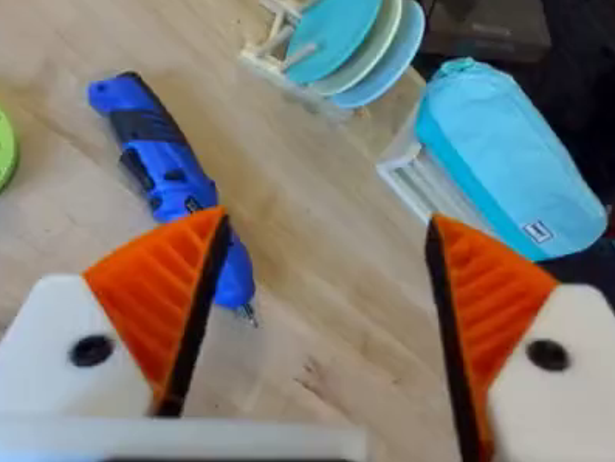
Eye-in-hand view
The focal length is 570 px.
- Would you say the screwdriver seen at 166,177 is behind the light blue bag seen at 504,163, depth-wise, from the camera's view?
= Nope
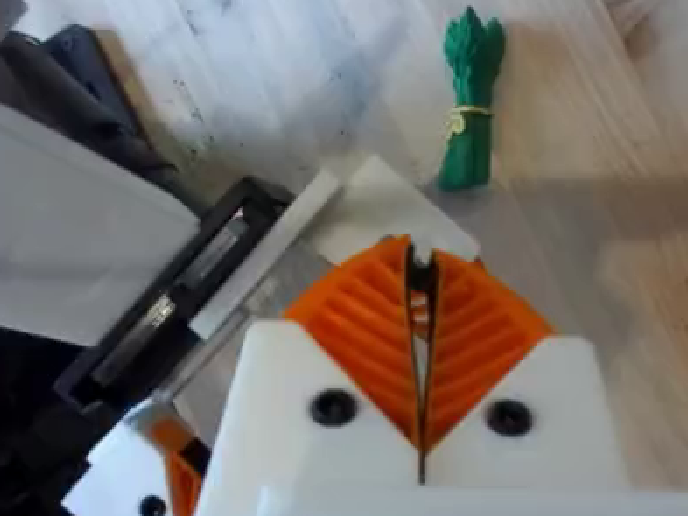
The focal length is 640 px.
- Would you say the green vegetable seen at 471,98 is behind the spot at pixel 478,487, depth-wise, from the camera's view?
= Yep
